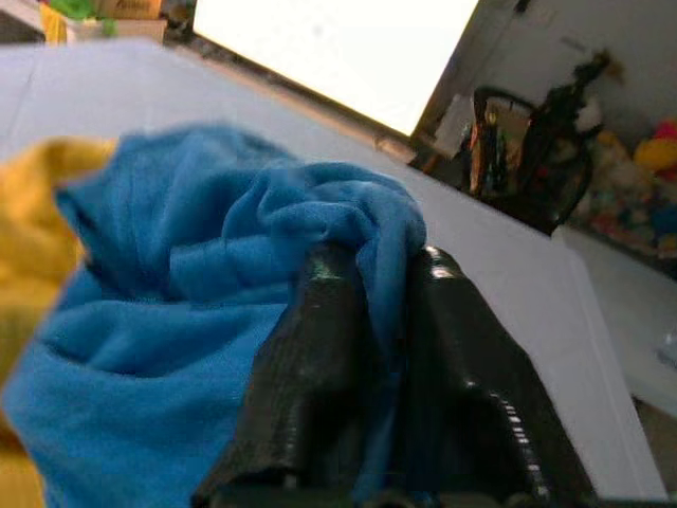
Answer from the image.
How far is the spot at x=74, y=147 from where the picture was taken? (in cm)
24.3cm or so.
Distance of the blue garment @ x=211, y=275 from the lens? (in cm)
Roughly 11.0cm from the viewpoint.
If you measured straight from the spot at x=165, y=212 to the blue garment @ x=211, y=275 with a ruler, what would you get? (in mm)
approx 27mm
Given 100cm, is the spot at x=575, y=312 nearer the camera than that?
Yes
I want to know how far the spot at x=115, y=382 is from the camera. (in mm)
Depth: 93mm.
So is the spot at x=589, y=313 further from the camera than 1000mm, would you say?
No
